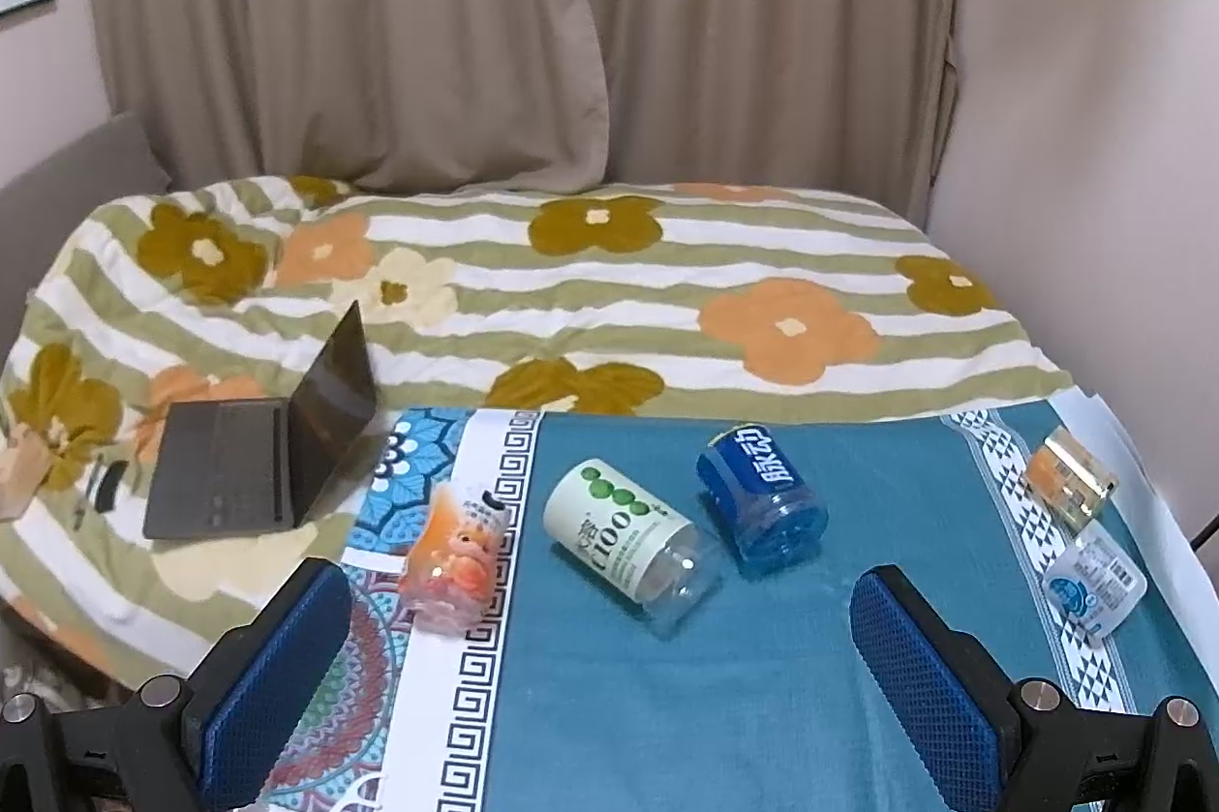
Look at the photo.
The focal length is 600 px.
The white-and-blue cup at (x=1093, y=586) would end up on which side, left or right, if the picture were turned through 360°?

Right.

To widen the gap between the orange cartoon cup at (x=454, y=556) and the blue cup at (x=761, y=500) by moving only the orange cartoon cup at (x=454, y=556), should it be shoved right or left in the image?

Left.

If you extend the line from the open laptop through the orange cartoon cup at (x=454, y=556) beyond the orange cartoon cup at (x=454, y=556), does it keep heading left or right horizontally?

Right.

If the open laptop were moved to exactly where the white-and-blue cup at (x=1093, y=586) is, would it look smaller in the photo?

No.

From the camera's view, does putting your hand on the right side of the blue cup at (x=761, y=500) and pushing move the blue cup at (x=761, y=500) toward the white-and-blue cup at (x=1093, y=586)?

No.

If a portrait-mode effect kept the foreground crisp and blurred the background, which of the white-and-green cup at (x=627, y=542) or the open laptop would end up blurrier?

The open laptop.

